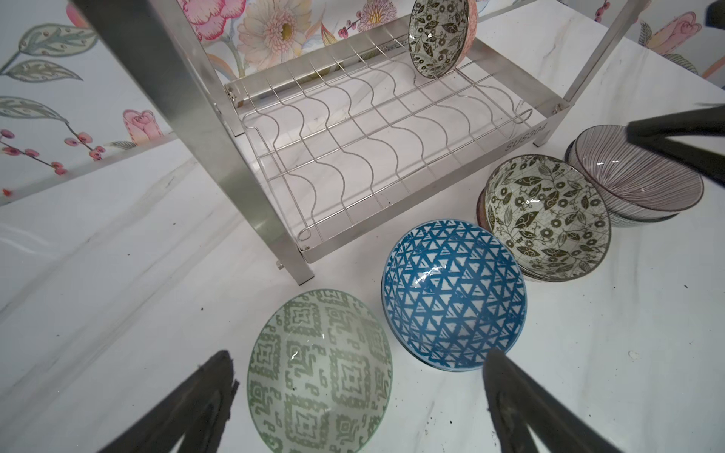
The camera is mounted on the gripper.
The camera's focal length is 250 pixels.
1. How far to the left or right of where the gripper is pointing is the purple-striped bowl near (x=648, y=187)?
Right by 13.0 in
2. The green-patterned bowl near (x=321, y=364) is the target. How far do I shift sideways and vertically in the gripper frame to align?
Left by 1.4 in, down by 5.7 in
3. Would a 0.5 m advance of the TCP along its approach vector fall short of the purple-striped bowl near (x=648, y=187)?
No
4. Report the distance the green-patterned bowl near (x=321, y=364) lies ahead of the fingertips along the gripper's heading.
4.1 in
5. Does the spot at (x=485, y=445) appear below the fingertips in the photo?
Yes
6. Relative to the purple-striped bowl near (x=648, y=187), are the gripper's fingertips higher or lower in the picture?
Lower
